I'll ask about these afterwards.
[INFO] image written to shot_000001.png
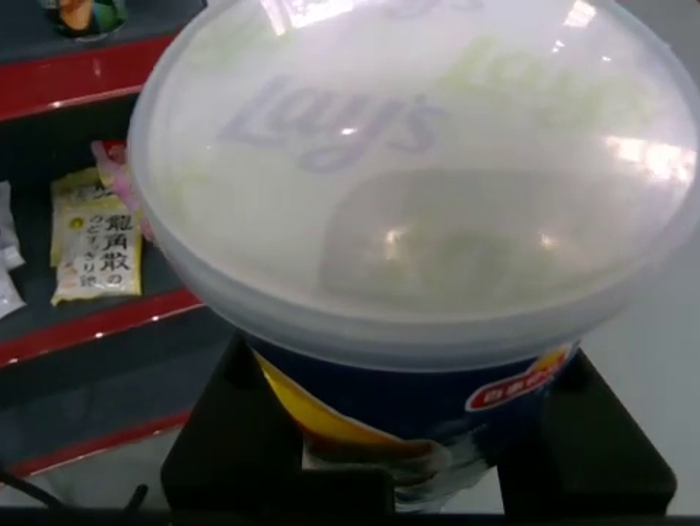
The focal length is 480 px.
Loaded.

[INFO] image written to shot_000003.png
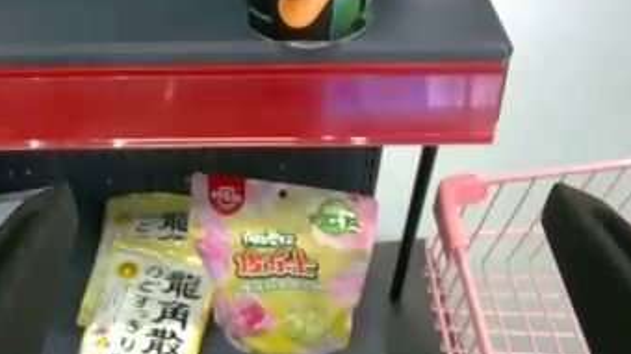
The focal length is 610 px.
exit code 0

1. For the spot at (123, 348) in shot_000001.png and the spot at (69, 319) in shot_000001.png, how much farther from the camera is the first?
I'd say 391 mm.
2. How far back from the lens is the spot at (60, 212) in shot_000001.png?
The depth is 798 mm.
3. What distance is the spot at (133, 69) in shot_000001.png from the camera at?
Depth: 420 mm.
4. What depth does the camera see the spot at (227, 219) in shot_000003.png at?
Estimated at 549 mm.
